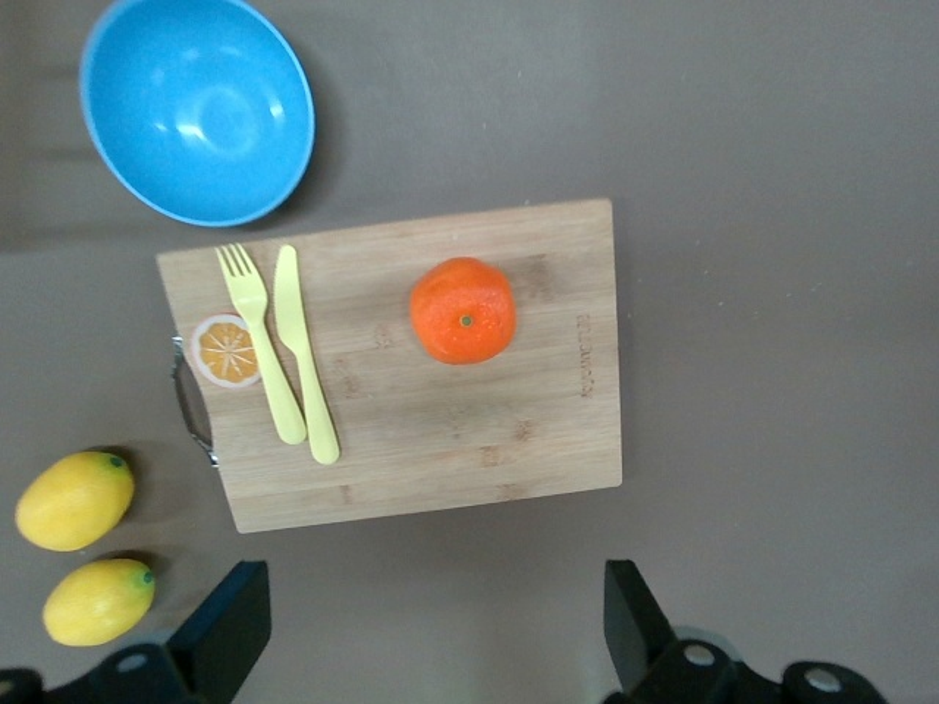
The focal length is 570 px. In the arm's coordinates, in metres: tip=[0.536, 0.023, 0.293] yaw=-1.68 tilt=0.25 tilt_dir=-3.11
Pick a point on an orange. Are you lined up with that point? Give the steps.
Orange: pixel (461, 301)
Going straight down, the gripper lands at: (445, 340)
Error right in the image ≈ 0.011 m
Error up in the image ≈ 0.025 m
Image right, in the arm's axes = (cos(yaw), sin(yaw)) = (cos(-1.68), sin(-1.68)) = (-0.109, -0.994)
Image up, in the arm's axes = (-sin(yaw), cos(yaw)) = (0.994, -0.109)
Move = error right × image right + error up × image up = 0.011 × (-0.109, -0.994) + 0.025 × (0.994, -0.109) = (0.024, -0.014) m
New position = tip + move = (0.536, 0.023) + (0.024, -0.014) = (0.560, 0.009) m
Length of the move = √(0.024² + (-0.014)²) = 0.028 m
Lined up (within 0.02 m)? 0.028 ≥ 0.02, so no
